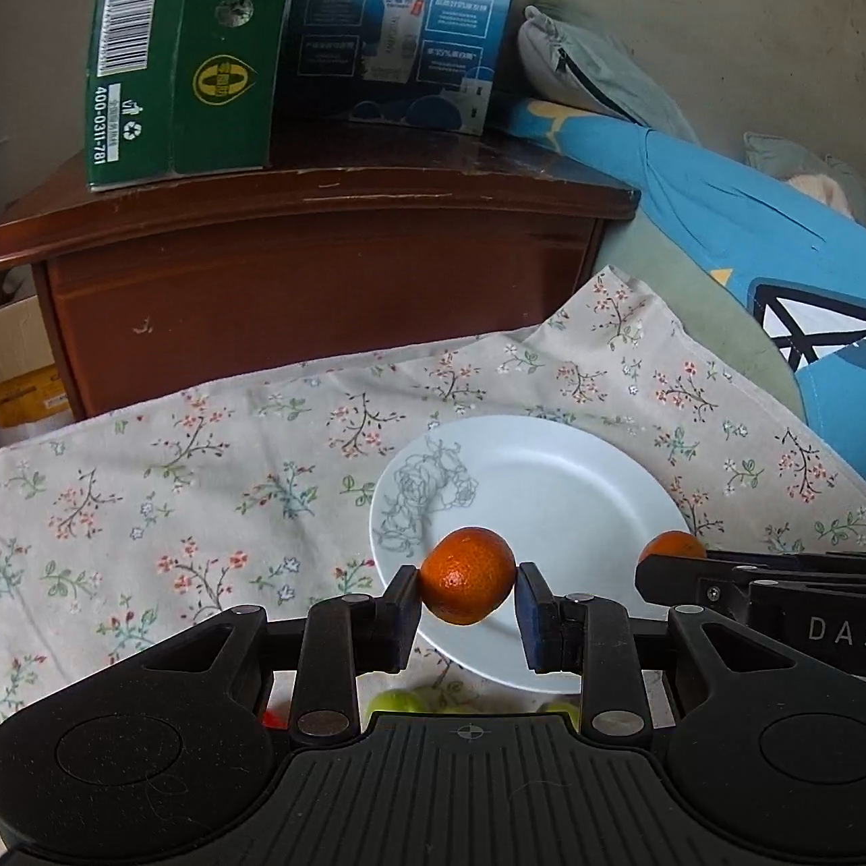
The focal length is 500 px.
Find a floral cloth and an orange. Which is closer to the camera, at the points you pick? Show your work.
Floral cloth: at (105, 535), depth ≈ 24.2 cm
Orange: at (469, 574), depth ≈ 14.2 cm
Compare the depths: 14.2 < 24.2
Closer to the camera: orange
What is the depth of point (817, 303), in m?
0.276
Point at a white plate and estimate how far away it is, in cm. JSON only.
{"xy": [570, 502], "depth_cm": 33.1}
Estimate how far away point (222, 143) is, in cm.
21.9
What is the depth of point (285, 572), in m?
0.257
